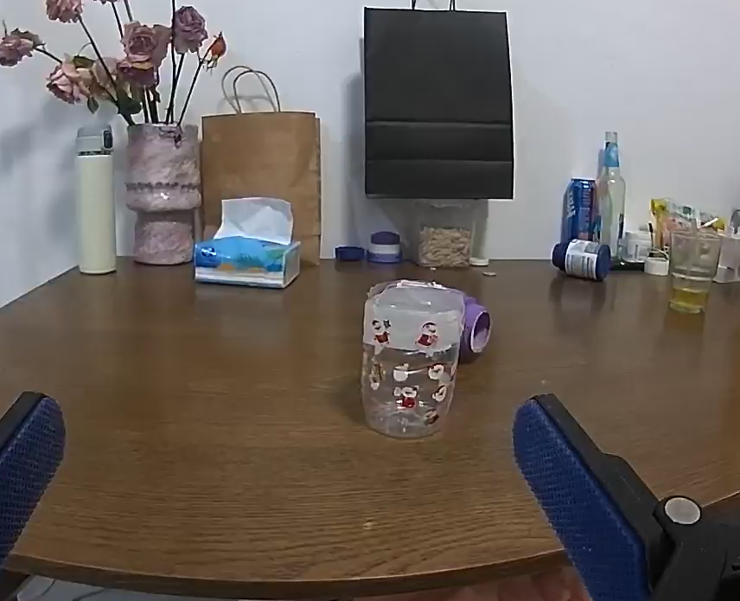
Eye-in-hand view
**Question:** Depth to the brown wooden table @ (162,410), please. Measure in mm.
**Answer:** 356 millimetres

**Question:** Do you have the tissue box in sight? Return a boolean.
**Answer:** true

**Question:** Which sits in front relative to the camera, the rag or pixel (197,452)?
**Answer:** not in this picture

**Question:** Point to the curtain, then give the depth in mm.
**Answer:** curtain not found

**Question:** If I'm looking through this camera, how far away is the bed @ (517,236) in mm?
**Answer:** not in view

